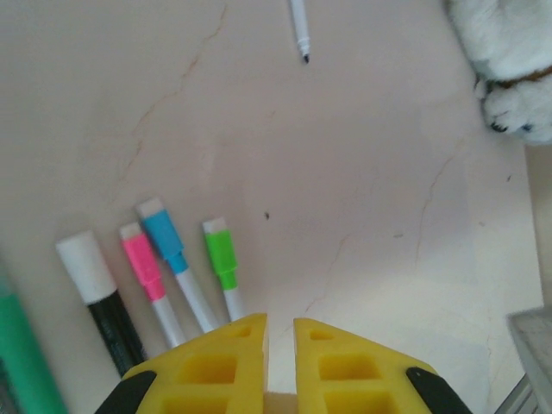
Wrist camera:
<question>Straight-line distance, the blue cap at (158, 224) to the pen at (136, 246)? Give it in millimeters.</question>
<answer>About 15 mm.</answer>
<question>Width of the blue cap at (158, 224) please. Give it in millimeters.</question>
<answer>Somewhere near 13 mm.</answer>
<question>How far off is the blue cap at (158, 224) from whoever took this picture? Give it in millimeters.</question>
<answer>Close to 175 mm.</answer>
<question>Looking at this photo, what's the depth of the pen at (136, 246)? Give it in millimeters.</question>
<answer>167 mm.</answer>
